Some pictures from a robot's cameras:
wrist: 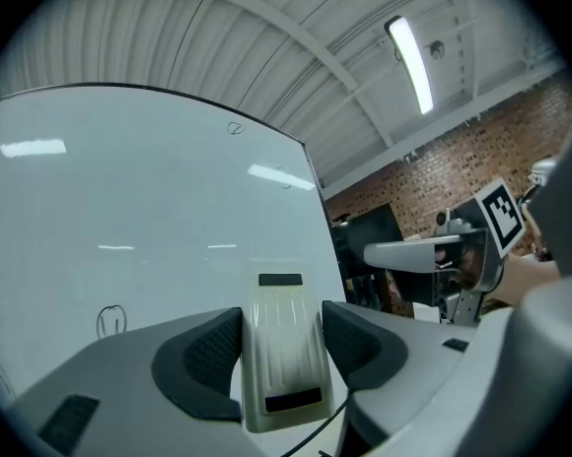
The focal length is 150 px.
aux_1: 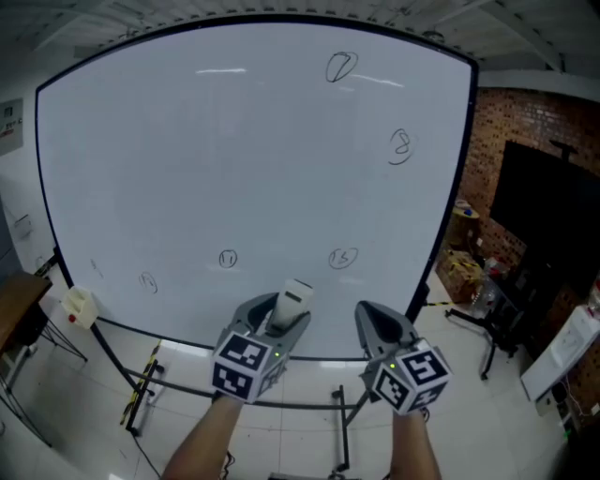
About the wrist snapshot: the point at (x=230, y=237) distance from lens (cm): 23.6
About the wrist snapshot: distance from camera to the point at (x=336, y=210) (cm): 267.4
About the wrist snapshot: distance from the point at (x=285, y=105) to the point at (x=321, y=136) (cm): 70.5
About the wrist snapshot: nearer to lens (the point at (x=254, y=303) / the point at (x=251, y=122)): point at (x=254, y=303)
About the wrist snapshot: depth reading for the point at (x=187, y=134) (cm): 24.3
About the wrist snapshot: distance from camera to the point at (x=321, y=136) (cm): 180.2
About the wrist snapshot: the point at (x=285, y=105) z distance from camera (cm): 127.4
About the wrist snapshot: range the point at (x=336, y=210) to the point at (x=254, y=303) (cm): 278.9
